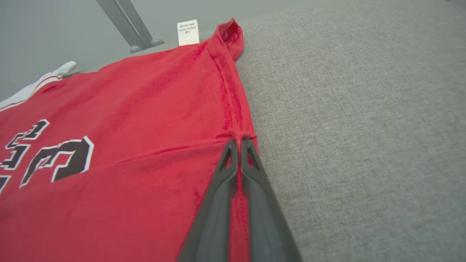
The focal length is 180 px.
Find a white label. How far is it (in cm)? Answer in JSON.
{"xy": [188, 32], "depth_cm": 22.4}
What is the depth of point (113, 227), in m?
0.114
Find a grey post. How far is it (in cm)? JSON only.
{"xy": [127, 25], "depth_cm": 49.9}
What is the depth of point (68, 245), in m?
0.112
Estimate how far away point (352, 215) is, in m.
0.100
